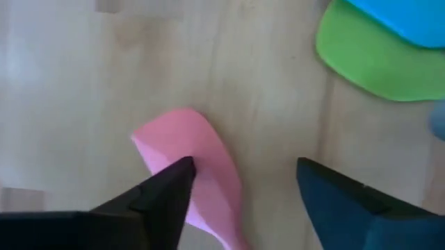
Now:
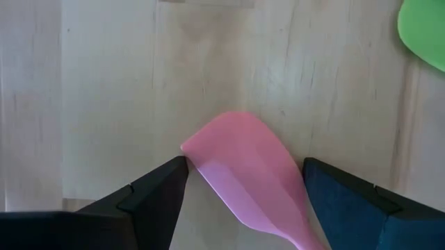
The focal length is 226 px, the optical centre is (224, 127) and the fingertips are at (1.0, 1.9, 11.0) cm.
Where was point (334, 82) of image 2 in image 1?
[258, 86]
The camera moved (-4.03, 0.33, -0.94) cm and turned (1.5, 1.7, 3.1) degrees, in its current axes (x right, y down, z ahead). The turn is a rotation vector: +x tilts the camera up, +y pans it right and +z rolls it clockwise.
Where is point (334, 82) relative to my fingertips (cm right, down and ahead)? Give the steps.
In image 1: (258, 86)
Lens distortion: small
Corrected for the turn = (258, 86) rotated by (-1.5, -1.7, -3.1) degrees = (249, 91)
Disparity in x = 249 - 334 = -85 px
Pixels from centre = 249 - 224 = 25 px
Depth = (focal length * move right - pixels from centre * move ahead) / disparity = (226 * (-4.03) - 25 * (-0.94)) / (-85) = (-910.78 - (-23.5)) / (-85) = -887.28 / (-85) = 10.4 cm
Right of the camera = (x - centre x) * depth / focal length = (334 - 224) * 10.4 / 226 = 5.1 cm
Down from the camera = (y - centre y) * depth / focal length = (82 - 127) * 10.4 / 226 = -2.1 cm
Offset = (right, down, depth) - fingertips = (5.1, -2.1, 10.4) - (1.0, 1.9, 11.0) = (4.1, -4.0, -0.6) cm
If I closed now, would that point be between the fingertips? no
